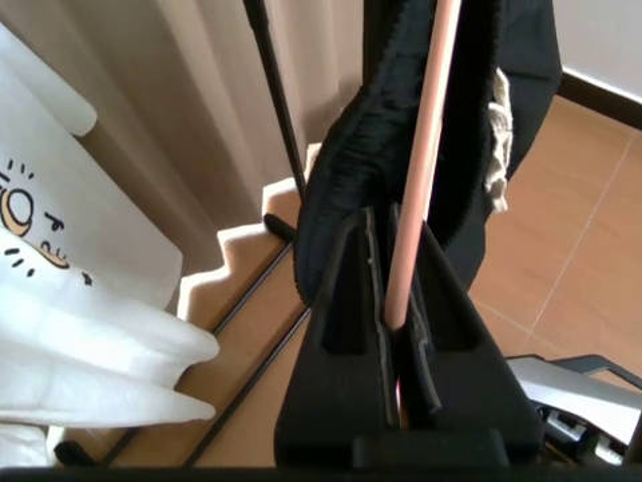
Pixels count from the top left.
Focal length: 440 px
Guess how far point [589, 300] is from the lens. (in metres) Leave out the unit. 1.081
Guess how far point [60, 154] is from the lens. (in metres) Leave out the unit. 0.592
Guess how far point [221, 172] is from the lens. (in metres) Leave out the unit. 1.036
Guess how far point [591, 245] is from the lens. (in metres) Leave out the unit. 1.155
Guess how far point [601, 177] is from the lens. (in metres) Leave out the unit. 1.253
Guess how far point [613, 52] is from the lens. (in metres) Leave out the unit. 1.196
